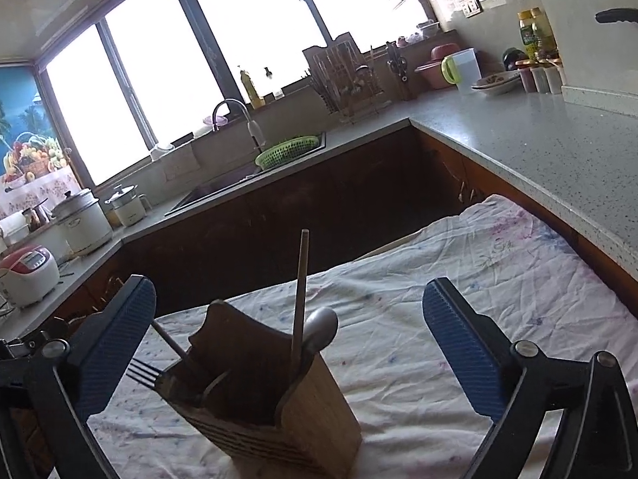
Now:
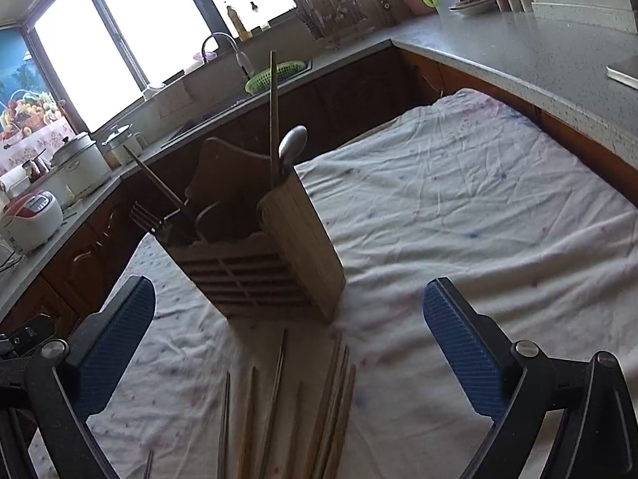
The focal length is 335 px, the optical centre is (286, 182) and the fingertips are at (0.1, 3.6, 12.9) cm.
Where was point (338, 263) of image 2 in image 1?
[355, 423]
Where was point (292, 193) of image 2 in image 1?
[315, 381]
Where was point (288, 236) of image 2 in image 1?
[307, 426]
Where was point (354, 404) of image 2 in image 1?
out of view
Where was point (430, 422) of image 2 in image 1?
out of view
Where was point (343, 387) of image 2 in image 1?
out of view
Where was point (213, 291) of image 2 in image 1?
[218, 441]
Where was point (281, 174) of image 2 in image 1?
[302, 361]
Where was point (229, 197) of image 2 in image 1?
[239, 361]
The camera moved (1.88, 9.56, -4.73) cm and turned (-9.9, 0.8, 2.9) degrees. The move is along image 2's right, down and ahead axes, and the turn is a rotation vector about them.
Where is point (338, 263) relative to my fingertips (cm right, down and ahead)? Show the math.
In image 1: (355, 423)
Lens distortion: too large to triangulate
Estimated depth ≈ 32.4 cm
Right of the camera ≈ 5.2 cm
Down from the camera ≈ 8.0 cm
From the fingertips = (right, down, depth) - fingertips = (5.2, 8.0, 32.4) - (0.1, 3.6, 12.9) = (5.1, 4.4, 19.5) cm
Is that point where the fingertips would close? no
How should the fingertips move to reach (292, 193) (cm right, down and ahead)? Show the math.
In image 1: (315, 381)
Lens distortion: too large to triangulate
Estimated depth ≈ 27.9 cm
Right of the camera = (x - centre x) · depth / focal length = (292 - 286) · 27.9 / 335 = 0.5 cm
Down from the camera = (y - centre y) · depth / focal length = (193 - 182) · 27.9 / 335 = 0.9 cm
From the fingertips = (right, down, depth) - fingertips = (0.5, 0.9, 27.9) - (0.1, 3.6, 12.9) = (0.4, -2.7, 15.0) cm
Is that point where the fingertips would close? no
